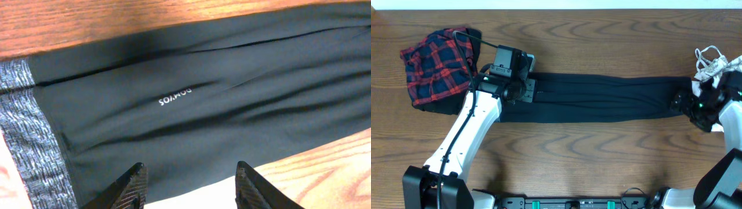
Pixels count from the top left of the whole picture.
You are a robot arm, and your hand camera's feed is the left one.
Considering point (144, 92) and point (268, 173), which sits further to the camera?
point (268, 173)

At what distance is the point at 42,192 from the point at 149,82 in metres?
0.156

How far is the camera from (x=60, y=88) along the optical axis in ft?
0.648

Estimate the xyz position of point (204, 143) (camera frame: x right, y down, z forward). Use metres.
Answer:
(0.022, 0.047, 0.232)

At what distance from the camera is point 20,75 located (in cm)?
19.4

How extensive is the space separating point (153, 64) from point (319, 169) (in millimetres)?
266

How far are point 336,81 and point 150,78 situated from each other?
10.04 inches

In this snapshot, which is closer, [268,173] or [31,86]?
[31,86]

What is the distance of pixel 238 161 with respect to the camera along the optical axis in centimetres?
23.8

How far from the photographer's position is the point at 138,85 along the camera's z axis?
220 millimetres

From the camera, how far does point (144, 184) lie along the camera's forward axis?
9.7 centimetres

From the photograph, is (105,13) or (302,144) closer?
(105,13)

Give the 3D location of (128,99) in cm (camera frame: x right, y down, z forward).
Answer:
(-6.7, -0.6, 21.9)

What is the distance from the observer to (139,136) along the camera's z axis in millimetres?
221

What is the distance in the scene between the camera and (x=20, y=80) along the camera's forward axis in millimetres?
194

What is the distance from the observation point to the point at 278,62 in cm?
24.7

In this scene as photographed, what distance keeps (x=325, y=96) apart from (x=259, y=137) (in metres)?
0.113
